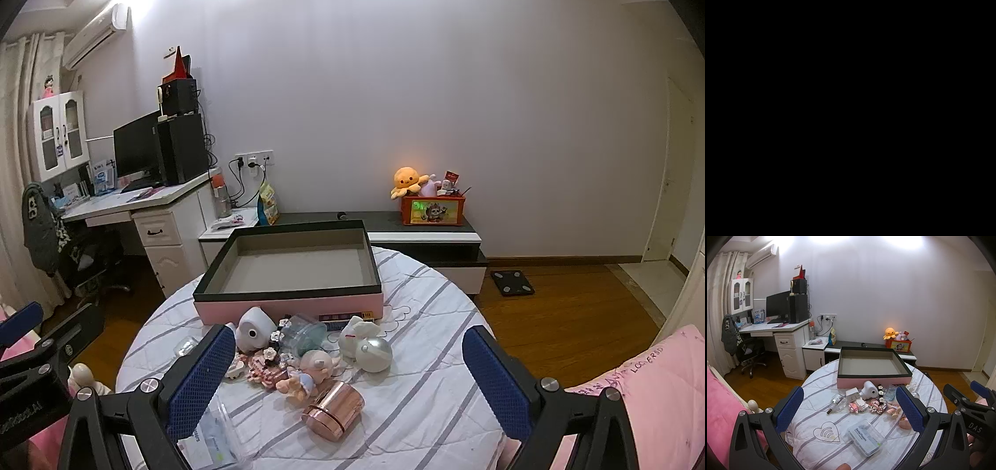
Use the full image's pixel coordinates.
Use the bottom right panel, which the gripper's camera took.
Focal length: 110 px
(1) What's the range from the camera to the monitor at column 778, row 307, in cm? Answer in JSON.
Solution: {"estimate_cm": 133.6}
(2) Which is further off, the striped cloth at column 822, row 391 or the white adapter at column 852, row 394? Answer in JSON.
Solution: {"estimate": "striped cloth"}
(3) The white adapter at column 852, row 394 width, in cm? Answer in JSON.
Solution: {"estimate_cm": 4.0}
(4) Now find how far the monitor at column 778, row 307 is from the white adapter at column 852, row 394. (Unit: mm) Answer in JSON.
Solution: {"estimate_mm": 1704}
